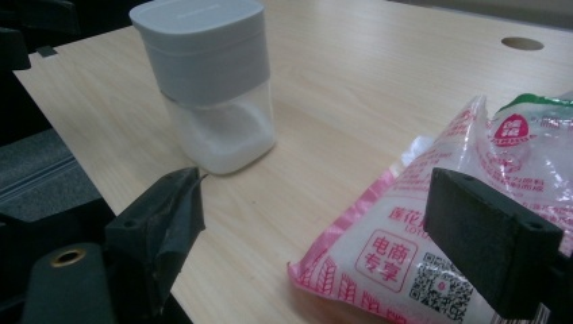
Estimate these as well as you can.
Find which of the bag at pixel [380, 236] and the canister at pixel [206, 81] lies farther from the camera. Answer in a sentence. -> The more distant is the canister.
How far back from the spot at pixel [306, 137] is the spot at pixel [43, 184] along the optical axis? Tell me briefly. -> Looks like 32.9 in.
What's the camera's distance to the spot at pixel [299, 218]? Tell me briefly. -> 8.2 in from the camera.
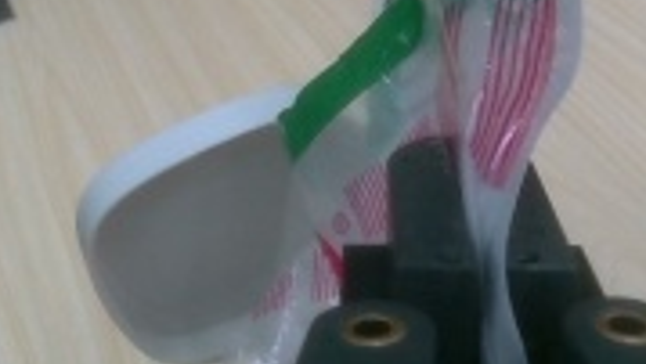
Find which of the spot at pixel [59, 156] and the spot at pixel [391, 333] lies farther from the camera. Answer in a sentence. -> The more distant is the spot at pixel [59, 156].
What's the camera's distance to the spot at pixel [272, 225]? Tell me briefly. -> 8.0 in from the camera.
